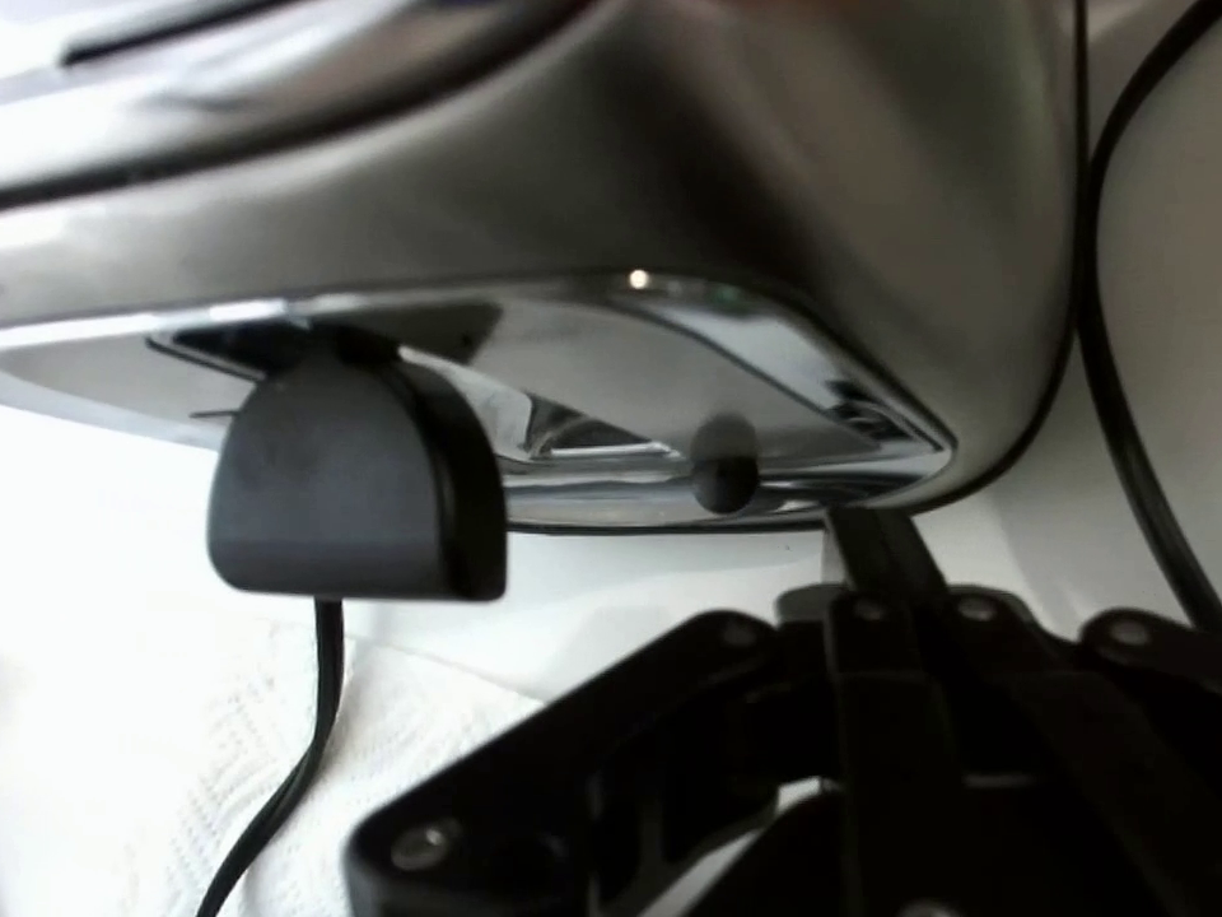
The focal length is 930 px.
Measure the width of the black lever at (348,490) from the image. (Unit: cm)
around 3.5 cm
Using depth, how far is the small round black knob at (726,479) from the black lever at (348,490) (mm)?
around 86 mm
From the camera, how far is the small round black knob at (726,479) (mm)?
around 179 mm
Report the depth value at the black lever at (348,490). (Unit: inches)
around 4.2 in
